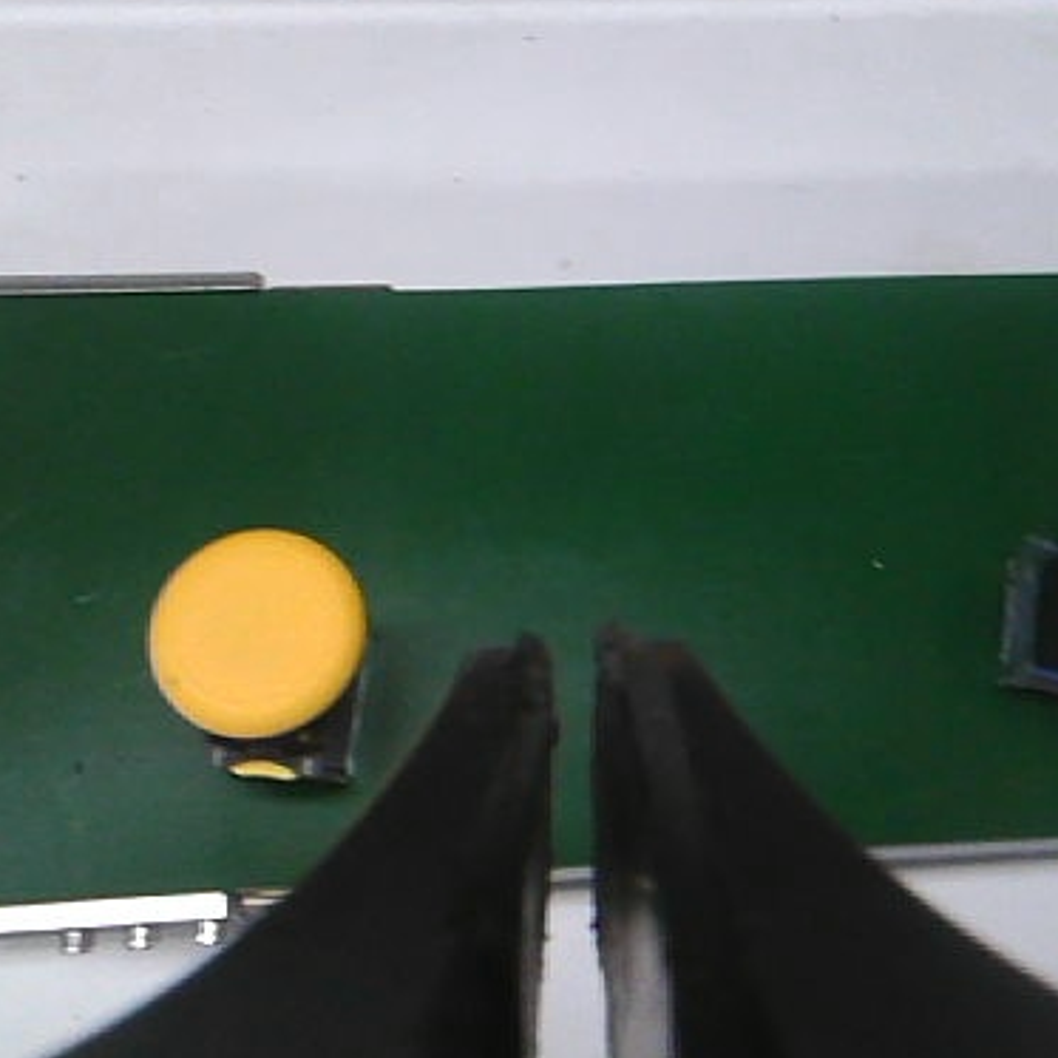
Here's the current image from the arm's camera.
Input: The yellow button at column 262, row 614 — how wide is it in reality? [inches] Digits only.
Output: 1.7
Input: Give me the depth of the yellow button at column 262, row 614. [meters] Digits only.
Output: 0.286
